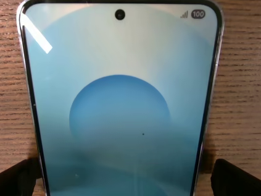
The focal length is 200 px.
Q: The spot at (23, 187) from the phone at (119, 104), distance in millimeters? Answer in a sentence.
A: I get 54 mm.
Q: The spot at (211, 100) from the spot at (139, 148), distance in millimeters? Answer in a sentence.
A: I get 39 mm.
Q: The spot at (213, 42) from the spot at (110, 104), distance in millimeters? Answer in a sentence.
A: I get 47 mm.
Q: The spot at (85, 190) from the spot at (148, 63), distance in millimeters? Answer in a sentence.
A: I get 69 mm.
